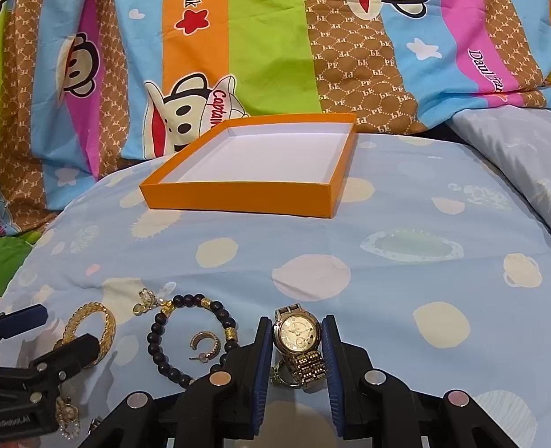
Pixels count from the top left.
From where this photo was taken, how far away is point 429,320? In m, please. 0.129 metres.
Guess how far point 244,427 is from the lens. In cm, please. 5.5 centimetres.
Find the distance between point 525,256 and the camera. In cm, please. 14.2 centimetres.
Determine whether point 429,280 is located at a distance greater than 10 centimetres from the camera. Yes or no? Yes.
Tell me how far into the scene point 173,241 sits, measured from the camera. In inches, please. 9.2 inches.
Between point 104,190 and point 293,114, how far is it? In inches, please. 12.2 inches.
